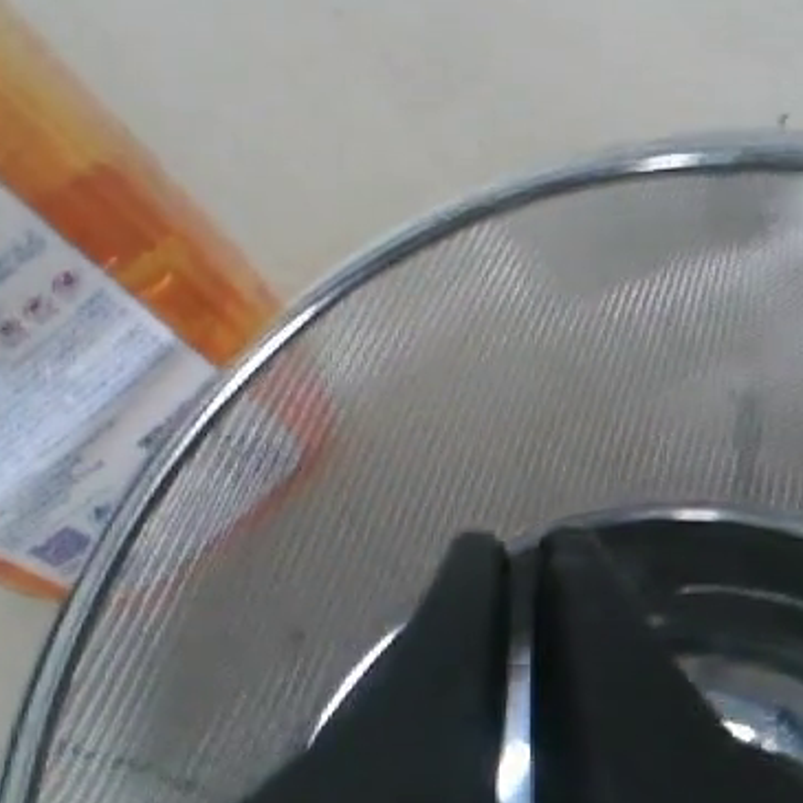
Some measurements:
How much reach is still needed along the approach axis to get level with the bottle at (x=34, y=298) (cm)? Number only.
8.5
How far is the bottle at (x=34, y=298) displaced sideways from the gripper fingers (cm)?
left: 8.7
